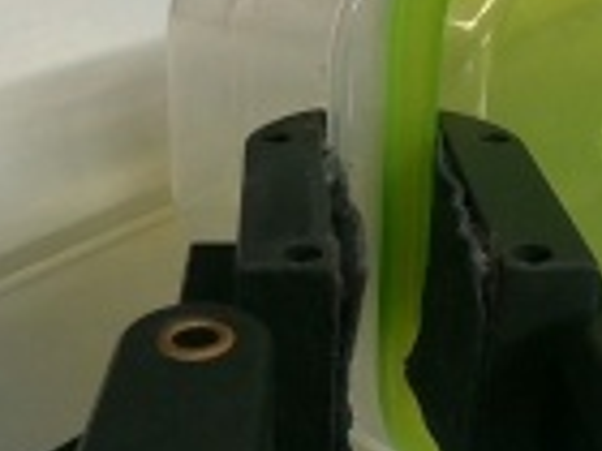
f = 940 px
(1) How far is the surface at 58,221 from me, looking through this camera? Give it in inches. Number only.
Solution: 6.9
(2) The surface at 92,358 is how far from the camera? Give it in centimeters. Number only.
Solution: 17.9
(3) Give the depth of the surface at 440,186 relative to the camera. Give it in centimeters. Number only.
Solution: 9.7
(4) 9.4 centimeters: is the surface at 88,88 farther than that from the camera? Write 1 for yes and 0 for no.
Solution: 1
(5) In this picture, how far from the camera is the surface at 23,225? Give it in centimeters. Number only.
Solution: 17.3
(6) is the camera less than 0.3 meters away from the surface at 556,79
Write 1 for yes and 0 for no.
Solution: 1
